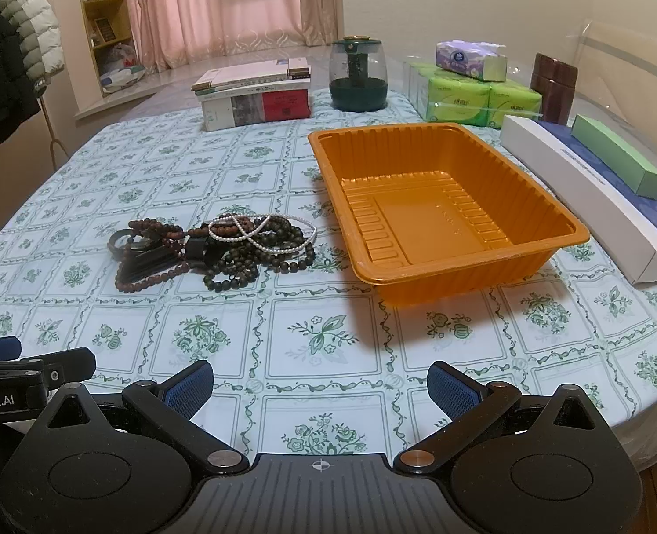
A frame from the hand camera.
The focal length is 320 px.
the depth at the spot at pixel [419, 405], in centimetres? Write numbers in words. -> Twenty centimetres
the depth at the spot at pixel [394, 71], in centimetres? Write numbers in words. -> Ninety-one centimetres
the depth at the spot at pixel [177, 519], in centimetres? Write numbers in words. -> Four centimetres
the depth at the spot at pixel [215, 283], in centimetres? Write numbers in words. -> Twenty-eight centimetres
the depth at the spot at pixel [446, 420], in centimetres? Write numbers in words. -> Eighteen centimetres
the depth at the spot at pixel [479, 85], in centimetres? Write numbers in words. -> Fifty-one centimetres
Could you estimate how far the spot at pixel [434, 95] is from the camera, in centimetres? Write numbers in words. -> Fifty-three centimetres
